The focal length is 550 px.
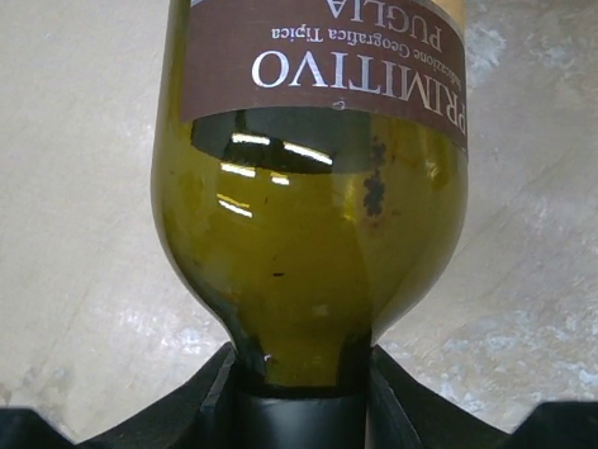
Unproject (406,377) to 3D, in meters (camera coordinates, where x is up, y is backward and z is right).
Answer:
(-0.030, -0.109, 0.021)

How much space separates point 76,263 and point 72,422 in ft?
0.301

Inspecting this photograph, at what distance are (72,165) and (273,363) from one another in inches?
9.82

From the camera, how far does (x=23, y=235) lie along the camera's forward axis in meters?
0.329

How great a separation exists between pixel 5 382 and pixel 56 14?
8.71 inches

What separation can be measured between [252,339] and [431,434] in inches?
1.82

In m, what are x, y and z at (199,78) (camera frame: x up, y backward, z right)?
(0.029, -0.108, -0.020)

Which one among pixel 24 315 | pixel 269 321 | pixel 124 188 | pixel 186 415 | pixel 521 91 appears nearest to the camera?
pixel 186 415

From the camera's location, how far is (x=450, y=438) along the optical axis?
7.6 cm

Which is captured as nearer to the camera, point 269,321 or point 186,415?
point 186,415

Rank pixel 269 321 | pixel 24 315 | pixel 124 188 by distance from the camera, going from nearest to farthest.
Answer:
pixel 269 321
pixel 124 188
pixel 24 315

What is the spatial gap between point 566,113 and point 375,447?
207 mm

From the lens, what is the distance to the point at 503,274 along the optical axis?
248 millimetres

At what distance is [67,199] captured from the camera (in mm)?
320

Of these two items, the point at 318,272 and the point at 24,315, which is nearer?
the point at 318,272

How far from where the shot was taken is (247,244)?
10.4 cm

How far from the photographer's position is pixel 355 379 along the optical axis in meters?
0.112

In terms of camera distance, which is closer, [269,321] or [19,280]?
[269,321]

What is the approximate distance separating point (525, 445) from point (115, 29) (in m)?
0.323

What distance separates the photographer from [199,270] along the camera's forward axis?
0.367 ft

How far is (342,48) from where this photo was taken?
102 mm

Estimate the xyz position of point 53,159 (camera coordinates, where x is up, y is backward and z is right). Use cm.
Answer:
(3.8, -32.3, -14.3)

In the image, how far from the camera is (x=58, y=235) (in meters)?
0.321
